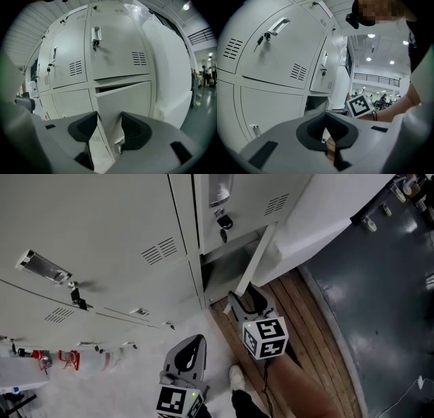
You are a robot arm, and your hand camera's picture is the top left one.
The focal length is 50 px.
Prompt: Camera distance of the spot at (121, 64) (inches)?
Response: 7.5 in

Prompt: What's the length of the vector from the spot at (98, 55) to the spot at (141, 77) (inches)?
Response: 7.9 in

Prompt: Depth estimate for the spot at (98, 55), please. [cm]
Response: 18.4 cm

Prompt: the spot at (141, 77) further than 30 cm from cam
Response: no

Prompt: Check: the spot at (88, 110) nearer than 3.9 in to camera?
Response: no

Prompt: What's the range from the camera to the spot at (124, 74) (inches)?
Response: 7.7 in

